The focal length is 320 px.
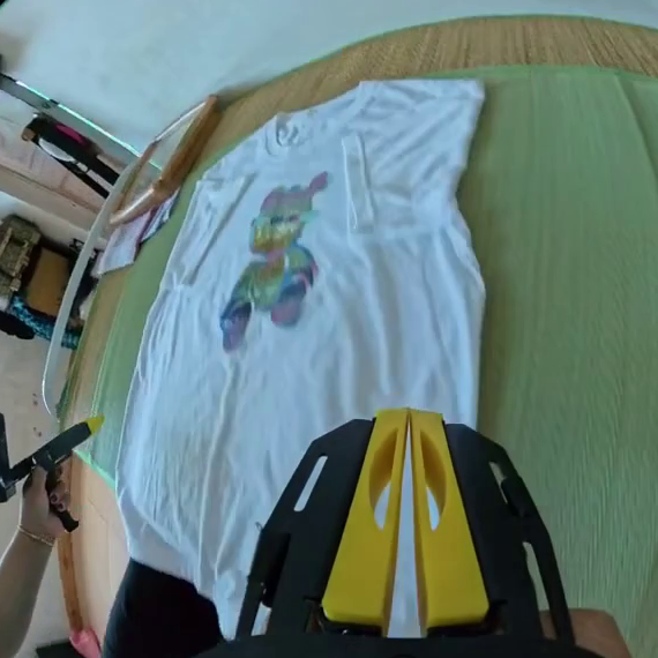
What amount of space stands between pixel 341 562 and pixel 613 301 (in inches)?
11.31

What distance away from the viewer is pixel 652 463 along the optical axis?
14.3cm

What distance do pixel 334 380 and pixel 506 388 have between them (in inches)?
6.60

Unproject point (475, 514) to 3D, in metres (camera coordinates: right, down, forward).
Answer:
(0.034, 0.043, 0.063)

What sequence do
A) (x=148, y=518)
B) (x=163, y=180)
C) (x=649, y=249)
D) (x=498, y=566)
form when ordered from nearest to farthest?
(x=498, y=566) < (x=649, y=249) < (x=148, y=518) < (x=163, y=180)

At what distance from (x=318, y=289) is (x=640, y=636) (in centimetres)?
47.2

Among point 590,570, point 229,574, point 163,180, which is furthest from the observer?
point 163,180

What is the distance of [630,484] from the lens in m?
0.148

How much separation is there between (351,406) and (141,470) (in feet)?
1.413

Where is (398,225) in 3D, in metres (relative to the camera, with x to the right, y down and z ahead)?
(0.072, -0.117, 0.359)

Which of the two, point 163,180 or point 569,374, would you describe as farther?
point 163,180

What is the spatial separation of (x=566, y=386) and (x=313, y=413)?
24.0 cm

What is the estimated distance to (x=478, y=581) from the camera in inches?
1.85

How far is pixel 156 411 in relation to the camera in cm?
51.7

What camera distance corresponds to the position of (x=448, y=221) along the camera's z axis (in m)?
0.324

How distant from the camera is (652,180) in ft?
0.706

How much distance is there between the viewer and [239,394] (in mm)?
406

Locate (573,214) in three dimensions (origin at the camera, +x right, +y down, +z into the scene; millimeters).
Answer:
(222, -129, 255)

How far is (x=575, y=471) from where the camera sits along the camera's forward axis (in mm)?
177

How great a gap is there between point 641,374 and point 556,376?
72mm

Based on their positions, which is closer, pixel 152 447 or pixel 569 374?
pixel 569 374

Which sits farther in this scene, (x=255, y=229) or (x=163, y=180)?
(x=163, y=180)

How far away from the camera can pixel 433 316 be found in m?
0.293
